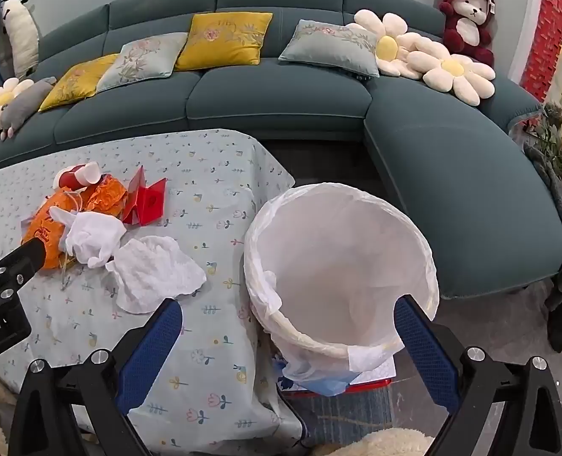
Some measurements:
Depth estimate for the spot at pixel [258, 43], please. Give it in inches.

38.5 inches

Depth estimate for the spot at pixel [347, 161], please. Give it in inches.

47.6 inches

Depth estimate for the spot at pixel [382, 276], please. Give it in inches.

16.4 inches

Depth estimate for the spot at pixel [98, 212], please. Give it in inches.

12.8 inches

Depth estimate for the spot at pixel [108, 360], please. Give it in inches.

2.5 inches

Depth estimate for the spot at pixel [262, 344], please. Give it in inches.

12.1 inches

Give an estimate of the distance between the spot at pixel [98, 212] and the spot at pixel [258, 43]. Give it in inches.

41.6 inches

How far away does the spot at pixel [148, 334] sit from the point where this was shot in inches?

3.2 inches

